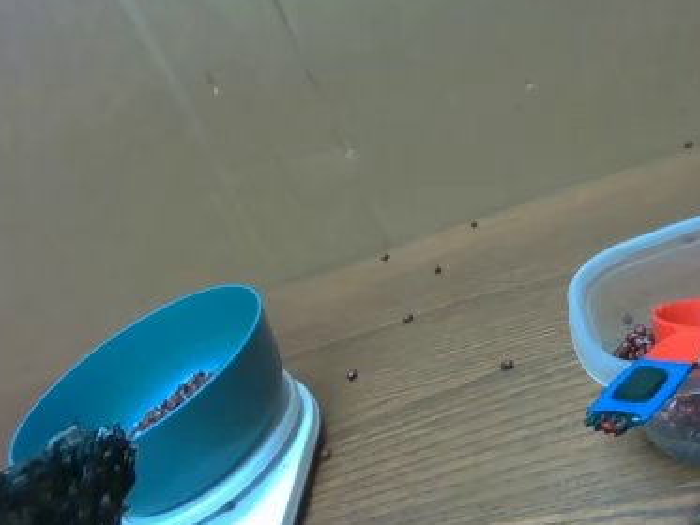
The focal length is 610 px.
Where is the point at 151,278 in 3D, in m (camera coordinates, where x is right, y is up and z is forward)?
(-0.228, -0.018, 0.746)

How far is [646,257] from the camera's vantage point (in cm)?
31.7

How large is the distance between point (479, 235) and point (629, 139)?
173mm

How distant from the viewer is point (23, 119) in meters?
0.68

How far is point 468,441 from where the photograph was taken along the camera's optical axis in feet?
1.18

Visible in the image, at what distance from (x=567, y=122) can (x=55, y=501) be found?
0.56 meters

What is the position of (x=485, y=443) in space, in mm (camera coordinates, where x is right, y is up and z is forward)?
(79, -106, 352)

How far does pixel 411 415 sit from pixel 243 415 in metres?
0.11

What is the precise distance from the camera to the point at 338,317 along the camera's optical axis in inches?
22.65

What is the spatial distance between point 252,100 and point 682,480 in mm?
504

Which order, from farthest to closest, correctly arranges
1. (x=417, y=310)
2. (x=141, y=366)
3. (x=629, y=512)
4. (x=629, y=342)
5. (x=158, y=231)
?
(x=158, y=231)
(x=417, y=310)
(x=141, y=366)
(x=629, y=342)
(x=629, y=512)

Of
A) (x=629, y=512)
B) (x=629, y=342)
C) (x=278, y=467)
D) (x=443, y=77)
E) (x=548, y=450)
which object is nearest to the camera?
(x=629, y=512)

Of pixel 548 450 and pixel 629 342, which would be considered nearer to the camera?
pixel 629 342

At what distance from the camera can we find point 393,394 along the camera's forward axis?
434 millimetres

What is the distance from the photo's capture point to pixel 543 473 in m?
0.31

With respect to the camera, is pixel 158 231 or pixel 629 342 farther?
pixel 158 231

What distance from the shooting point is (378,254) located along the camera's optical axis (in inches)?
26.02

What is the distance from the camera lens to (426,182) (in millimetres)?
621

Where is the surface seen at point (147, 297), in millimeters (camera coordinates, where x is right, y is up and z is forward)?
(-237, -40, 761)

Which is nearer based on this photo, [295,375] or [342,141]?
[295,375]

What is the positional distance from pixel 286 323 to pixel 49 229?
0.32 meters

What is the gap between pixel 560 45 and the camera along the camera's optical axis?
53.1cm

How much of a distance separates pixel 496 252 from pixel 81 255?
1.599 ft
